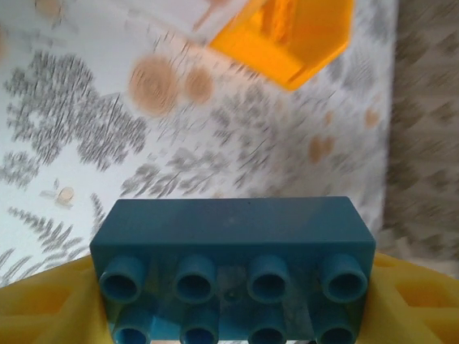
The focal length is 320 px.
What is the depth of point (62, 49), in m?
0.172
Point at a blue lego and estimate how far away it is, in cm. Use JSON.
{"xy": [268, 270], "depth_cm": 6.7}
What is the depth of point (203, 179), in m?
0.263
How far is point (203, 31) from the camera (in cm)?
20.1
